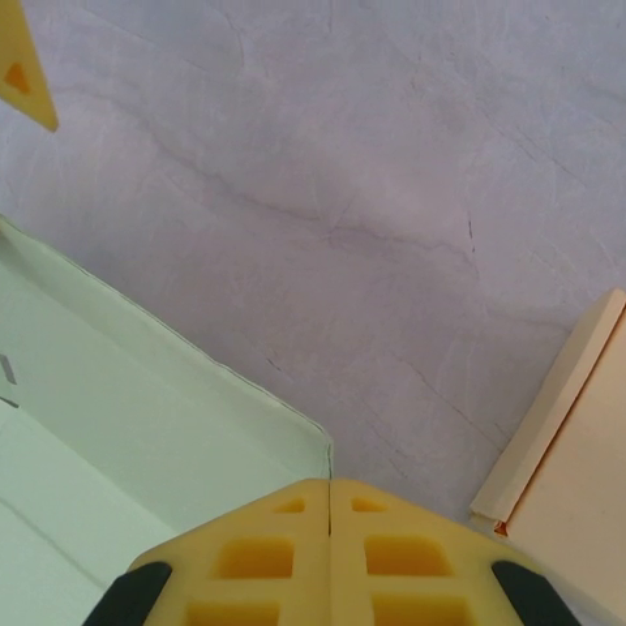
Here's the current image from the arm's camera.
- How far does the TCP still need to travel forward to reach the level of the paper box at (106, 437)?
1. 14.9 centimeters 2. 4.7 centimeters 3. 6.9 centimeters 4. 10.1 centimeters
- 4.
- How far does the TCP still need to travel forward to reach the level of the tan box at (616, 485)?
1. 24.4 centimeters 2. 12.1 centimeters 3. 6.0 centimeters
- 3.
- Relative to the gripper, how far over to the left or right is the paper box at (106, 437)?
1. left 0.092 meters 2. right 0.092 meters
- 1.
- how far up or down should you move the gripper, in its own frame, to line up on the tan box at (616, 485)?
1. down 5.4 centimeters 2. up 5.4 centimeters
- 1.
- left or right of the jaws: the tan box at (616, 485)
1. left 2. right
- 2.
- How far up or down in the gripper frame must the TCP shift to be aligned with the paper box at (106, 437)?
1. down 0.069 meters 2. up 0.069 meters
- 1.
